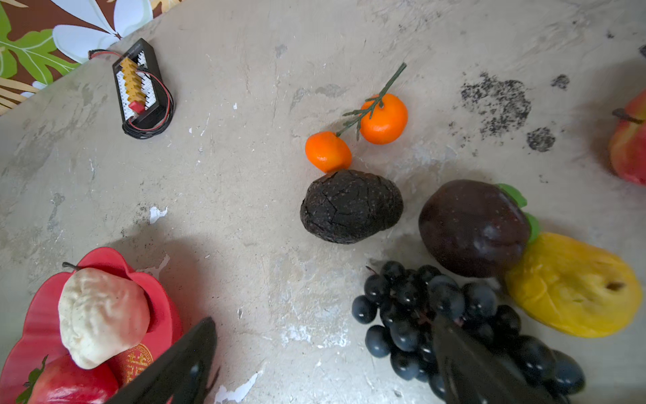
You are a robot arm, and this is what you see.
A vertical partition drawn in the image halfway between the orange at (328, 153) and the yellow fruit at (575, 287) splits the picture in two. Which part holds the orange at (328, 153): right or left?
left
Advising a photographer using on-camera flash on two matching objects: which risks being overexposed, the orange at (328, 153) or the yellow fruit at (575, 287)?
the yellow fruit
Suppose you skip the yellow fruit at (575, 287) except when it is nearer the camera than the orange at (328, 153). Do you skip the yellow fruit at (575, 287)?
no
If this photo were mirrored horizontally, would the yellow fruit at (575, 287) appear to the left or right of the orange at (328, 153)?
left
